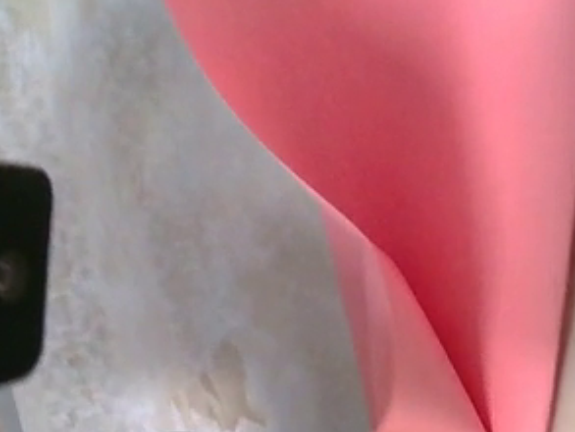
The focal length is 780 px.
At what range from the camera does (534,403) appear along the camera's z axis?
116 millimetres

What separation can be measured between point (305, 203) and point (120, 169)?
0.433 ft

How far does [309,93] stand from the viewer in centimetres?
13.8

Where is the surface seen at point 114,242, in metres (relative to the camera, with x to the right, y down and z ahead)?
(-0.067, 0.011, 0.315)

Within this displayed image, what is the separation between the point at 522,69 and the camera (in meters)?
0.11

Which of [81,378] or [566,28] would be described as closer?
[566,28]

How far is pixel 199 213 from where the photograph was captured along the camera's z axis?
23.0cm

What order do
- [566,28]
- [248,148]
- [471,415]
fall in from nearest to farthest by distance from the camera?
[566,28] → [471,415] → [248,148]

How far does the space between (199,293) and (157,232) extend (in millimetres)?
35

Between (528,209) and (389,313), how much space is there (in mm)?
40

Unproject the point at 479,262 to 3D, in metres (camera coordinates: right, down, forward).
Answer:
(0.031, 0.007, 0.121)

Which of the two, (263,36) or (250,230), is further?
(250,230)

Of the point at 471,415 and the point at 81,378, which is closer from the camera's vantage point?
the point at 471,415

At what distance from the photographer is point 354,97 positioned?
134mm

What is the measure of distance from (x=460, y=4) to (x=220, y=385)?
0.520 feet

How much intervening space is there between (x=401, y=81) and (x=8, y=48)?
33.9cm

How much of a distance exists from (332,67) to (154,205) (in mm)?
140

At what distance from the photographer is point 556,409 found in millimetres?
114

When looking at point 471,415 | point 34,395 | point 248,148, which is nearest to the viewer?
point 471,415

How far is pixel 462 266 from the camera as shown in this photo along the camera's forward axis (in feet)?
0.41

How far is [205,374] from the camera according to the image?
252 mm

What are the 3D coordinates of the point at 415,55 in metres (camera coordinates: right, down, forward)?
(0.021, -0.025, 0.125)

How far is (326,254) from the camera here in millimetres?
170
